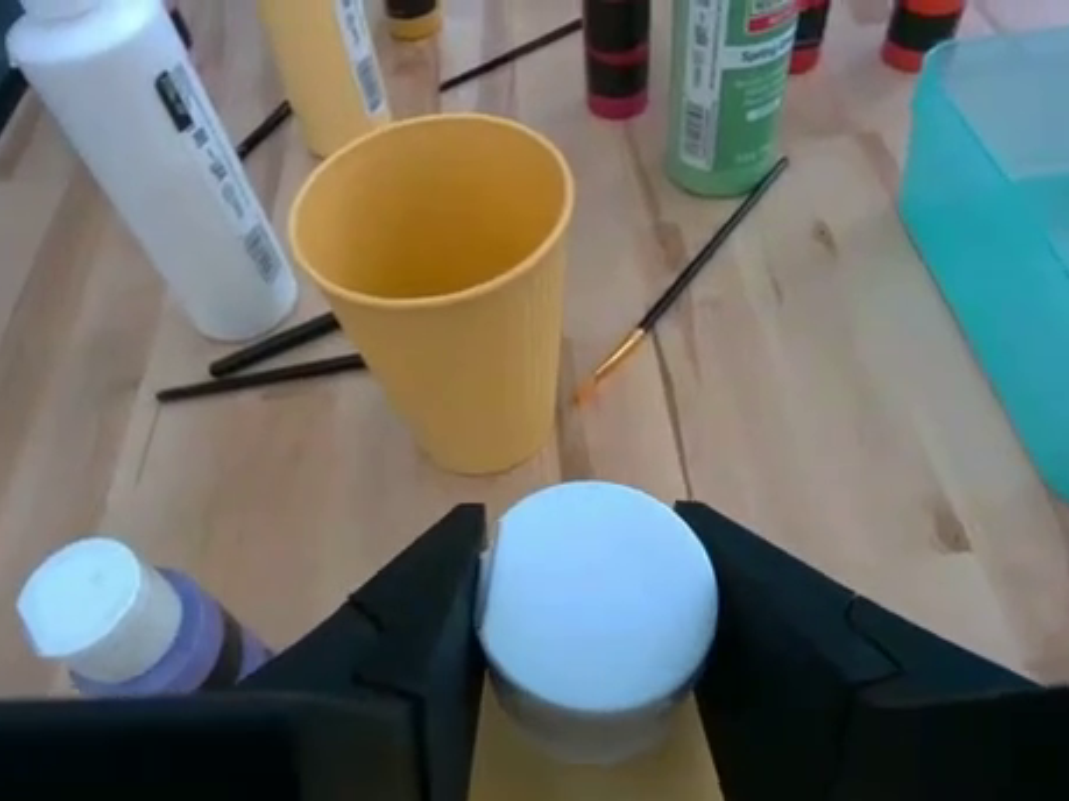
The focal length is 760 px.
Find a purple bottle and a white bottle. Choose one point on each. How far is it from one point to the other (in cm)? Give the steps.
Purple bottle: at (131, 634), depth ≈ 16.1 cm
White bottle: at (161, 143), depth ≈ 25.7 cm
Gap across the image ≈ 14.5 cm
Depth gap = 25.7 − 16.1 = 9.6 cm
Distance = √(gap across the image² + depth gap²) = √(14.5² + 9.6²) = 17.4 cm
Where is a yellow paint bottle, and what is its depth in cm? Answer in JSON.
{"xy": [595, 611], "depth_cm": 8.3}
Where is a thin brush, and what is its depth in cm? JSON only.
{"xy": [685, 278], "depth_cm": 32.5}
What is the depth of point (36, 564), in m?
0.280
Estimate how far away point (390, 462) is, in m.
0.290
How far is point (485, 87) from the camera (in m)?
0.431
